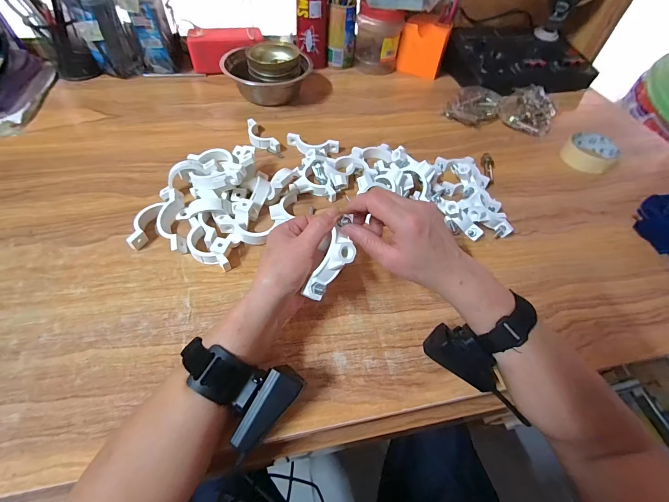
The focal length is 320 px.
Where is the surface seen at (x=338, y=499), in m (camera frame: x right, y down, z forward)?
(0.010, 0.673, 0.864)

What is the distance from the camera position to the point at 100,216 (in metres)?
0.429

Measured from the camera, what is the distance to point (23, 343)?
1.059 ft

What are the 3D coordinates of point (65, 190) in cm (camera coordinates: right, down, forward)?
(-38.3, -8.7, 45.5)

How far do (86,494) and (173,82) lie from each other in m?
0.707

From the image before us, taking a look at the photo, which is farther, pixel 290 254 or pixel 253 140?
pixel 253 140

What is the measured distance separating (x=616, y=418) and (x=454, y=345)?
14.3 cm

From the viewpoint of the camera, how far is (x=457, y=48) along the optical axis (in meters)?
0.751

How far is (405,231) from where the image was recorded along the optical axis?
273 mm

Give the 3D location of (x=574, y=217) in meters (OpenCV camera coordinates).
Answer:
(0.371, -0.052, 0.494)

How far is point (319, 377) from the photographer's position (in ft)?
1.059

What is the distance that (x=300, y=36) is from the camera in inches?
26.77

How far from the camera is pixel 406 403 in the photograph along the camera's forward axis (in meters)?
0.312

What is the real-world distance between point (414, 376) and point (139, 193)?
44.3 centimetres

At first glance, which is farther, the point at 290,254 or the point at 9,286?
the point at 9,286

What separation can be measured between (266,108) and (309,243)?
17.48 inches

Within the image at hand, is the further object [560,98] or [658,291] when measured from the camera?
[560,98]

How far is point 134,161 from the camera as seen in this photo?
0.499m

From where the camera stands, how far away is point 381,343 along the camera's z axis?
0.348m

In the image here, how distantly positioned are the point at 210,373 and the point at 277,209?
241 mm

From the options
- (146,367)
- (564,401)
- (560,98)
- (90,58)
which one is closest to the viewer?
(564,401)

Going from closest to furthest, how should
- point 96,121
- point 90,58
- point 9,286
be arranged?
point 9,286, point 96,121, point 90,58

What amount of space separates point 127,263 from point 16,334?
0.389ft
